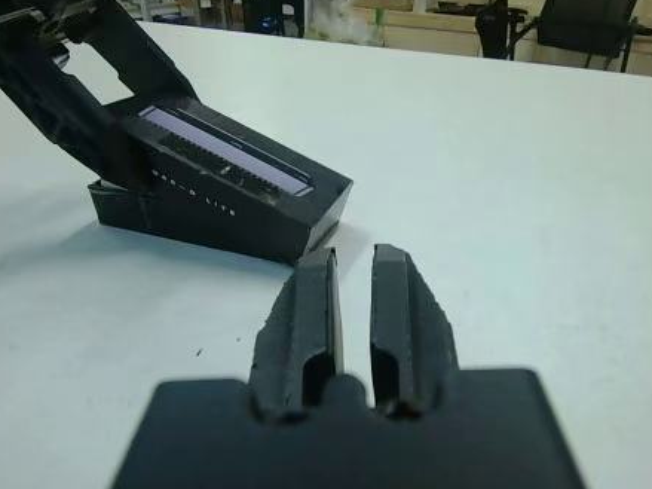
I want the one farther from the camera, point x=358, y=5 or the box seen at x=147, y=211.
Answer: point x=358, y=5
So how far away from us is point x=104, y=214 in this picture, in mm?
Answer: 241
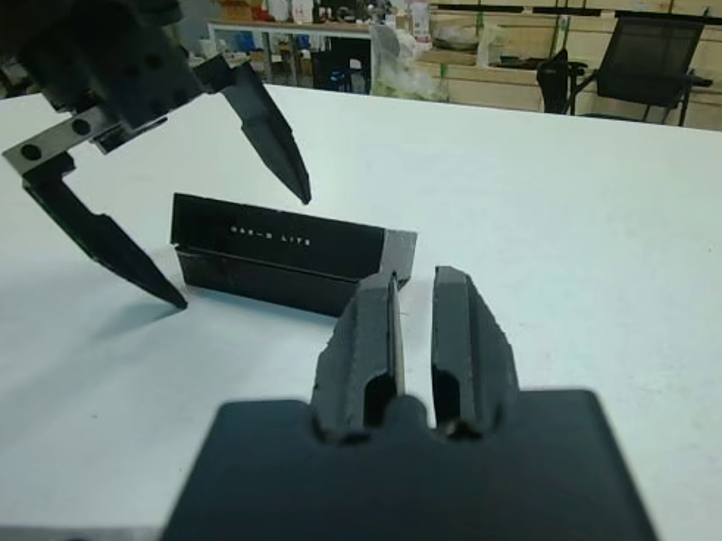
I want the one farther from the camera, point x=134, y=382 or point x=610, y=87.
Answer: point x=610, y=87
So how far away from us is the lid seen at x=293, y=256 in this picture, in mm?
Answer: 221
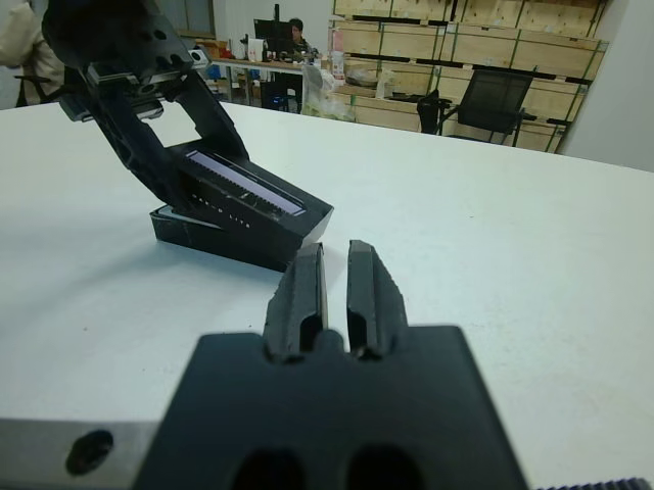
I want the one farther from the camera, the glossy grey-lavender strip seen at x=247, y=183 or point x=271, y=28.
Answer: point x=271, y=28
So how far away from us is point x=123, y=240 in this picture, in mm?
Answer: 228
